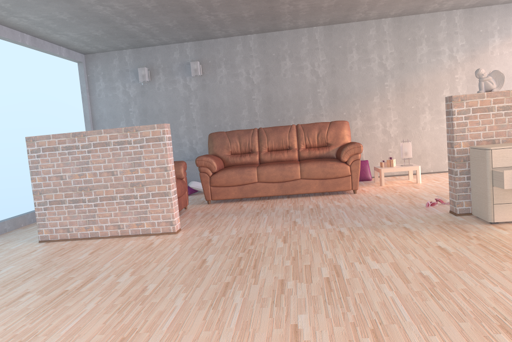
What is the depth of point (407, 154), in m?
6.972
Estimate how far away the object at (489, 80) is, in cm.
431.9
